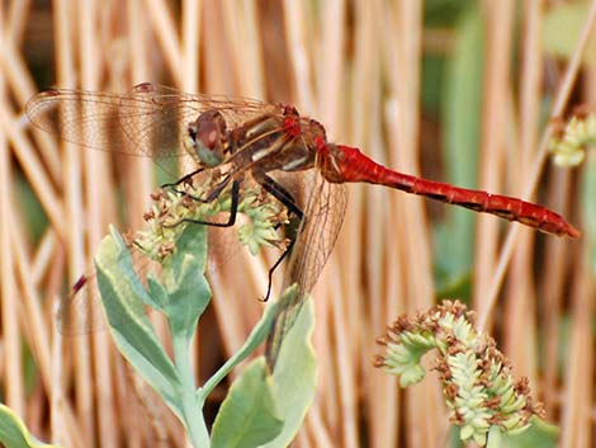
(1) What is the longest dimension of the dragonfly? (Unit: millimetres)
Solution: 57mm.
